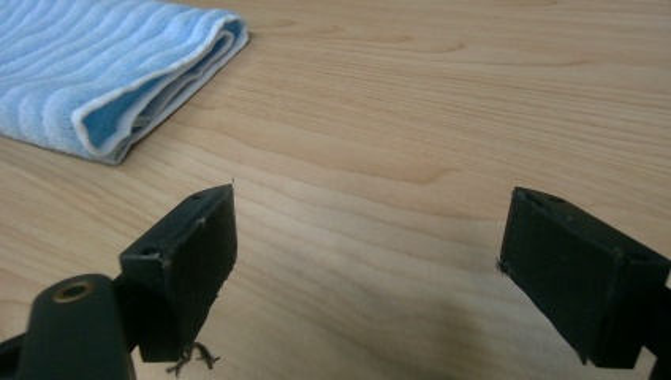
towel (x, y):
(102, 72)
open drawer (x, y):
No open drawer visible.
